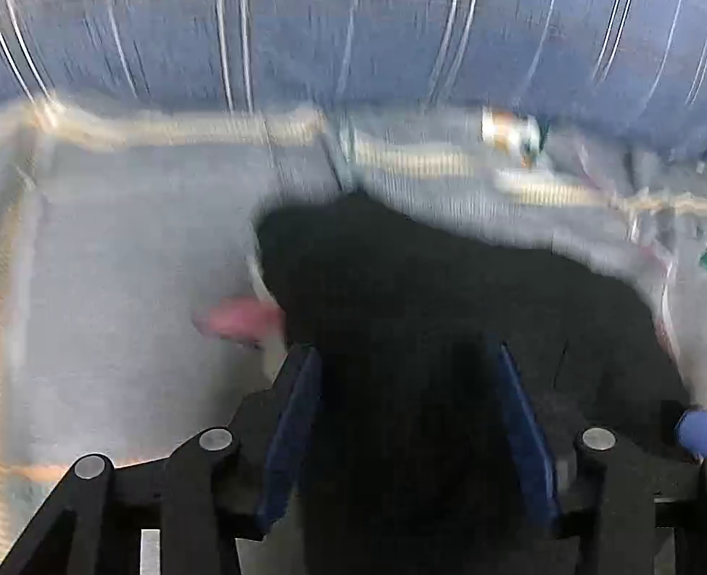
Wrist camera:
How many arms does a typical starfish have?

A typical starfish has five arms.

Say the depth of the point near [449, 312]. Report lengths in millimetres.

159 mm

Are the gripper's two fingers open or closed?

The fingers are spread open.

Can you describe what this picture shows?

A blurry view from above shows a gripper with two dark fingers at a large piece of black cloth, with grey fabric with pale bands and a blue striped fabric behind it.

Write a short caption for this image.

Gripper reaching for black cloth

